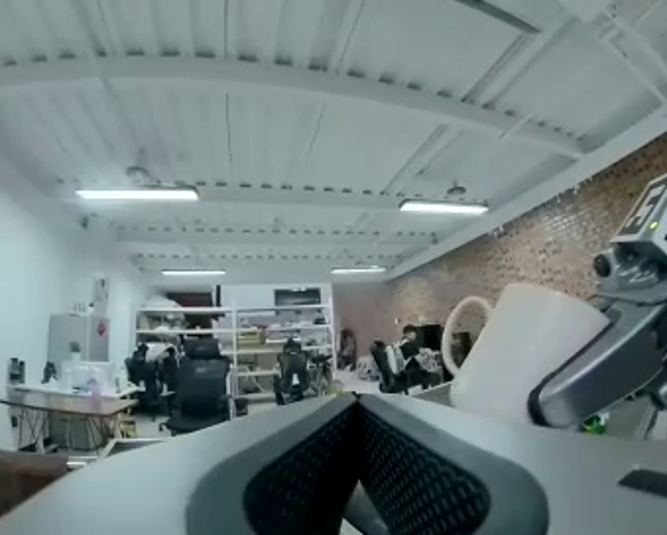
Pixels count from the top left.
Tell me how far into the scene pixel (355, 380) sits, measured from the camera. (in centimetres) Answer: about 538.6 cm
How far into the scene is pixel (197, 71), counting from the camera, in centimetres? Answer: about 163.5 cm
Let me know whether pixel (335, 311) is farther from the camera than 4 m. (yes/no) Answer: yes
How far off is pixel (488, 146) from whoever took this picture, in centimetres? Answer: about 281.5 cm
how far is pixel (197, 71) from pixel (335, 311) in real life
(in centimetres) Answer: about 429.6 cm
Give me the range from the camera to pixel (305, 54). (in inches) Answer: about 68.2 in
